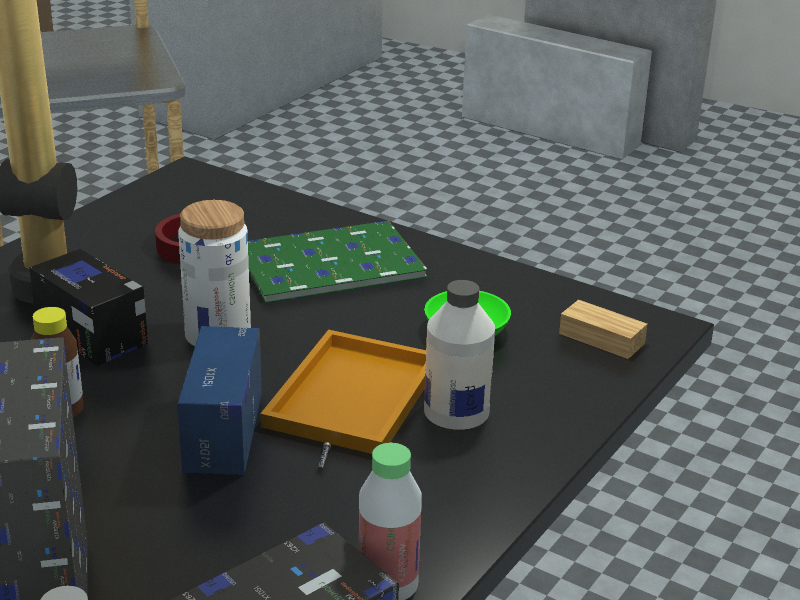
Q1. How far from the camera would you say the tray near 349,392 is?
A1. 4.4 ft

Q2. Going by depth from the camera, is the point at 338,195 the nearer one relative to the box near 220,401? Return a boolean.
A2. False

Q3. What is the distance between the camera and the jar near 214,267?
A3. 4.5 ft

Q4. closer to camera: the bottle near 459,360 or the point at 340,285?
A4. The bottle near 459,360

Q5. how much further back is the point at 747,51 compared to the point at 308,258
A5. 7.5 ft

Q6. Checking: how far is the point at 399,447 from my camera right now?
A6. 3.5 ft

